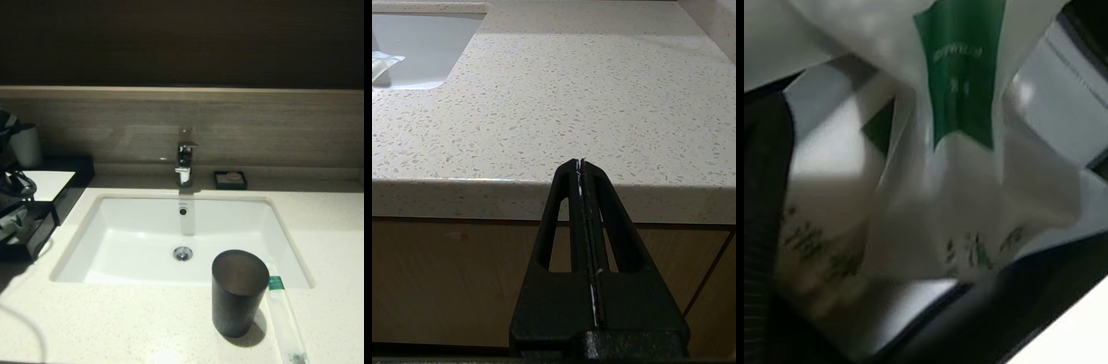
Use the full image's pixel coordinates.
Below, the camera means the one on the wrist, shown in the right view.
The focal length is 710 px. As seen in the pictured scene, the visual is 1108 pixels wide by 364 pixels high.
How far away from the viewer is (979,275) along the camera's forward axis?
0.15 metres

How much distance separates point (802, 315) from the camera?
177 mm

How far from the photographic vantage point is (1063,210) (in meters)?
0.15

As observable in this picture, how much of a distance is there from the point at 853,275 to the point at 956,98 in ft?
0.20

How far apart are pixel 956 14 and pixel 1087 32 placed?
4.1cm

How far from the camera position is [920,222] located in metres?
0.15

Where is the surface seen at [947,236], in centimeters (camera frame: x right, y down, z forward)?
(0.5, 1.2, 15.2)

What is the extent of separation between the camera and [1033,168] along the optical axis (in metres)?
0.15

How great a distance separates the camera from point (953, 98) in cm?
13.8

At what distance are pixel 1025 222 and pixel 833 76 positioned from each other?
0.174ft

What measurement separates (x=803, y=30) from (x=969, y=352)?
0.08 meters

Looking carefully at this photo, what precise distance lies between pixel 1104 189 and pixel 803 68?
2.75 inches

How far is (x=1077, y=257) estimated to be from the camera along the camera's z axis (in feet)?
0.52

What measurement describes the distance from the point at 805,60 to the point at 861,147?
2.5 cm

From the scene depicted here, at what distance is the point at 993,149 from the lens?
0.14 m

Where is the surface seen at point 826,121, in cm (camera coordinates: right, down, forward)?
(-2.2, -1.4, 15.9)

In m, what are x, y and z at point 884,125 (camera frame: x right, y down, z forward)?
(-0.009, -0.013, 0.161)

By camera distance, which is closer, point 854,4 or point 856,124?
point 854,4

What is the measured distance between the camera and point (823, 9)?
0.424 ft
